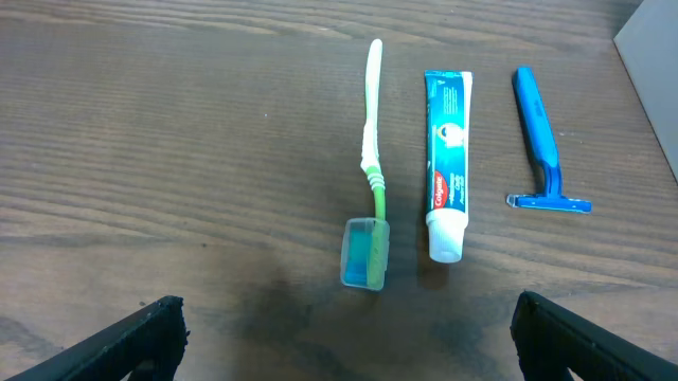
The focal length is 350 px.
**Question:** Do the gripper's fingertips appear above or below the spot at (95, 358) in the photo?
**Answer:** above

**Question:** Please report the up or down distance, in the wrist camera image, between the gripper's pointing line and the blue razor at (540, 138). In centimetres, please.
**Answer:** up: 1.0 cm

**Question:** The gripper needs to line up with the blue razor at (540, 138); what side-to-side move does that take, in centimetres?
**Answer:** right: 12.1 cm

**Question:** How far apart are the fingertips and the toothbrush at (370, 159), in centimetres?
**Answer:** 13.2 cm

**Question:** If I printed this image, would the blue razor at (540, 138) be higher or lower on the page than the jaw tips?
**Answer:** higher

